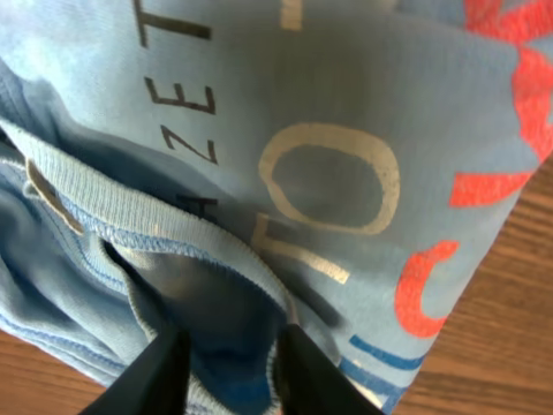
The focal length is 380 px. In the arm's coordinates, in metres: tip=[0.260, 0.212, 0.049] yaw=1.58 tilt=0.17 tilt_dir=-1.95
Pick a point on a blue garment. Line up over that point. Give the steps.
Blue garment: at (289, 145)
Spot straight below the gripper: (242, 297)
Offset right in the image ≈ 0.011 m
Offset up in the image ≈ 0.048 m
Image right, in the arm's axes = (cos(yaw), sin(yaw)) = (cos(1.58), sin(1.58)) = (-0.009, 1.000)
Image up, in the arm's axes = (-sin(yaw), cos(yaw)) = (-1.000, -0.009)
Move = offset right × image right + offset up × image up = 0.011 × (-0.009, 1.000) + 0.048 × (-1.000, -0.009) = (-0.048, 0.011) m
Goal = tip + move = (0.260, 0.212) + (-0.048, 0.011) = (0.212, 0.223) m
Length of the move = √((-0.048)² + 0.011²) = 0.049 m
Already lined up (within 0.02 m)? 0.049 ≥ 0.02, so no
